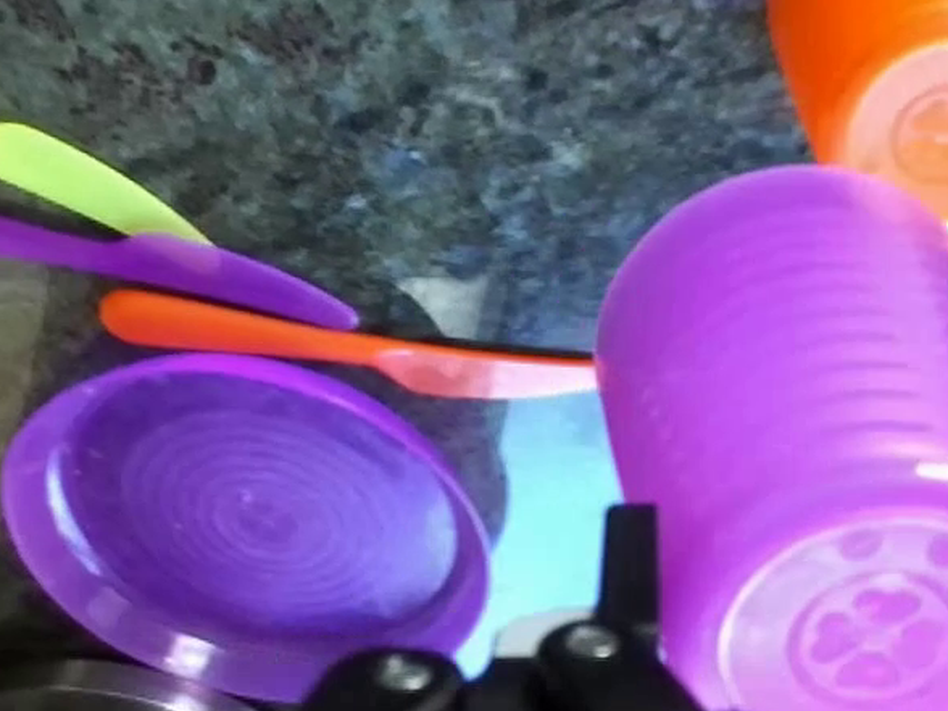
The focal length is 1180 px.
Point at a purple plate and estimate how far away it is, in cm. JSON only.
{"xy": [245, 528], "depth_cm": 47.2}
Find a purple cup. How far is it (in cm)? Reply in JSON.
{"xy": [819, 434], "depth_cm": 14.8}
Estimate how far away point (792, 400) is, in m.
0.153
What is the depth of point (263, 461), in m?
0.447
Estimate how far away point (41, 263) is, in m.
0.397
